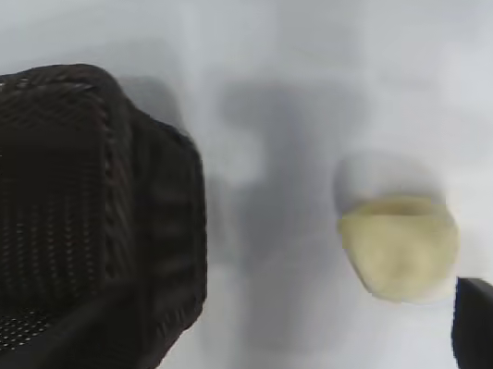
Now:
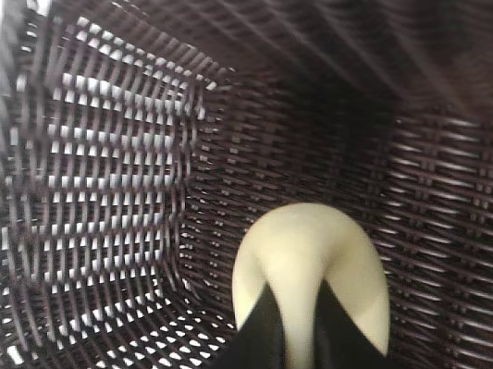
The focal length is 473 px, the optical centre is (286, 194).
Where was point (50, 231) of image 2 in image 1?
out of view
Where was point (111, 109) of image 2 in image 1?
out of view
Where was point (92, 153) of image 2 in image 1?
out of view
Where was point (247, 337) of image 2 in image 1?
on the gripper
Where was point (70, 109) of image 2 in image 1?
out of view
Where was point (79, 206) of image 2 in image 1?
out of view
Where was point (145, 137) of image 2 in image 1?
out of view
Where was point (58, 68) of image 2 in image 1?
out of view
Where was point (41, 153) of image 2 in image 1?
out of view
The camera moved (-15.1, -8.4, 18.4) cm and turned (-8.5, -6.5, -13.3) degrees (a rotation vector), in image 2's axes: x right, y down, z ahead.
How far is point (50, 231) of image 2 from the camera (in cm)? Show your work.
In image 1: out of view, so can't triangulate
Depth ≈ 21.8 cm
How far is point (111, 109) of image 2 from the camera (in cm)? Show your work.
In image 1: out of view, so can't triangulate
Depth ≈ 22.0 cm
